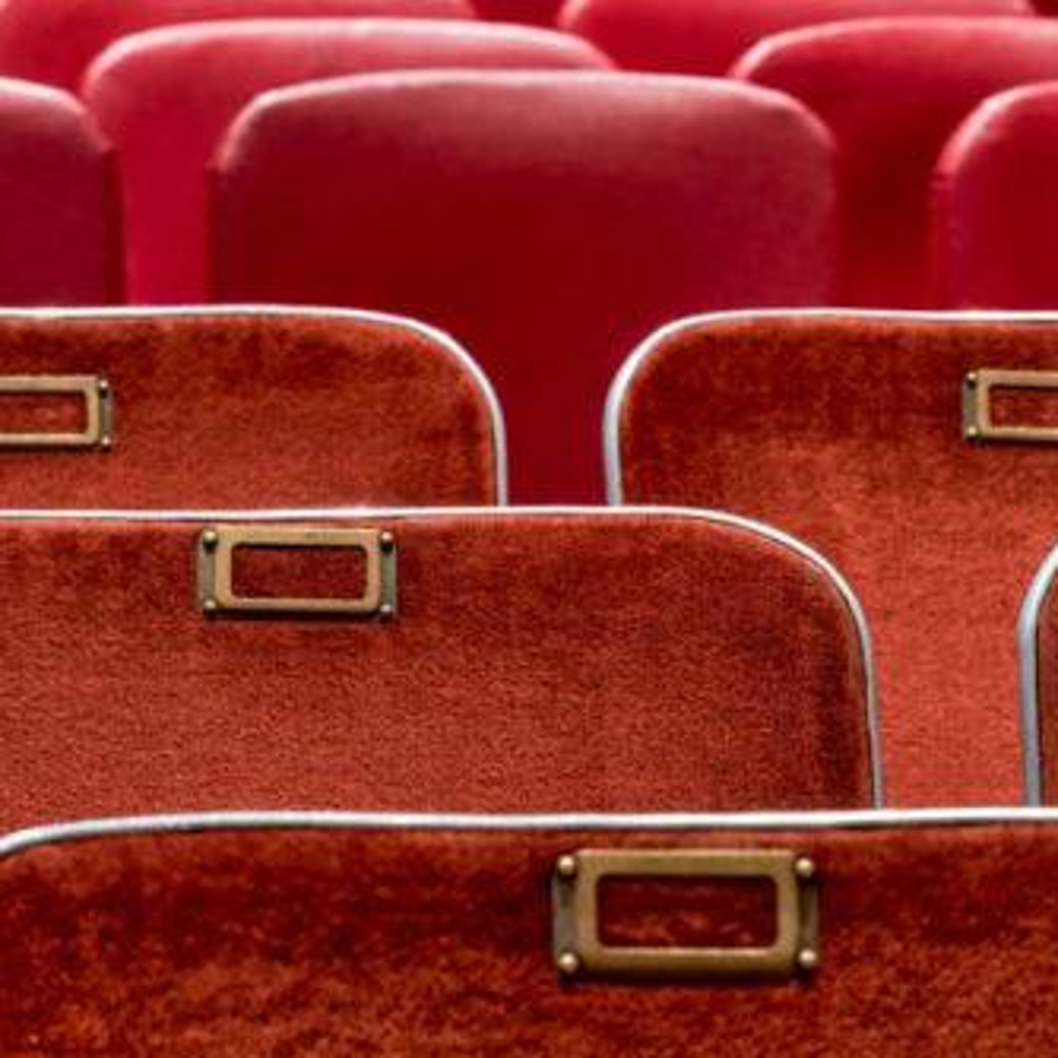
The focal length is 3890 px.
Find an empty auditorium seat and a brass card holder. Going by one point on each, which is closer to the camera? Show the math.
Empty auditorium seat: at (1002, 492), depth ≈ 205.3 cm
Brass card holder: at (685, 961), depth ≈ 141.0 cm
Depths: 141.0 < 205.3
Closer: brass card holder
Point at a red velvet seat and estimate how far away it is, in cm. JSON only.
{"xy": [530, 226], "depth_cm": 252.6}
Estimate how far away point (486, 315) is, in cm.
250.9
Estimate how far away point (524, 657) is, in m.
1.73
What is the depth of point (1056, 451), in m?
2.06
